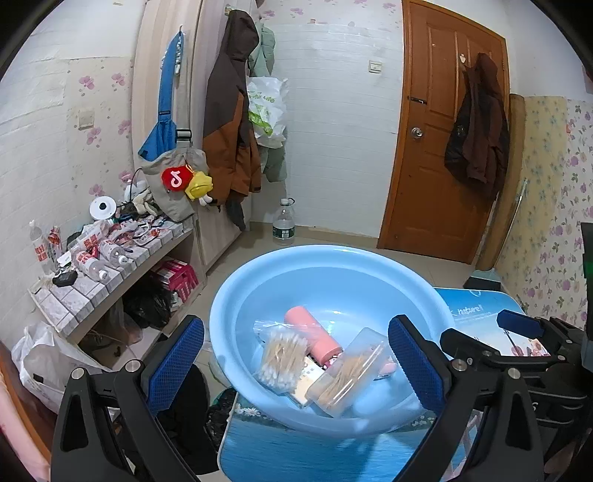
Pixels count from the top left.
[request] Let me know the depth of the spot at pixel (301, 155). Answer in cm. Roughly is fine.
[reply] 146 cm from the camera.
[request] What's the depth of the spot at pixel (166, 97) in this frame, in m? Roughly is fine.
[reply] Close to 0.67 m.
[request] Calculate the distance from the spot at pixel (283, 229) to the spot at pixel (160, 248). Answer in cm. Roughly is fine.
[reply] Roughly 92 cm in a straight line.
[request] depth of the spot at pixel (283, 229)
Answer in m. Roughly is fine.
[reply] Roughly 1.57 m from the viewpoint.
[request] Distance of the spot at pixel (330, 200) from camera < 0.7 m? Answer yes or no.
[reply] no
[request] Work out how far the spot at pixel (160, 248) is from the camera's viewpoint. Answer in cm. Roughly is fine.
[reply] 78 cm, roughly.
